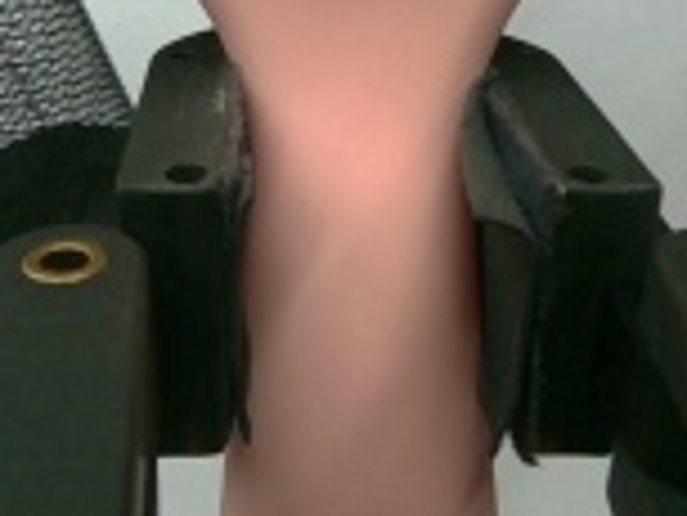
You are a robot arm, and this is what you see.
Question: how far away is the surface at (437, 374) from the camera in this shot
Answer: 9.1 centimetres.

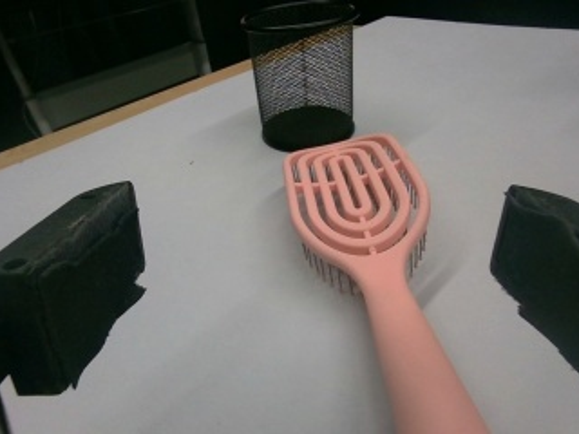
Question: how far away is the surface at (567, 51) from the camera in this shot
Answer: 46.0 centimetres.

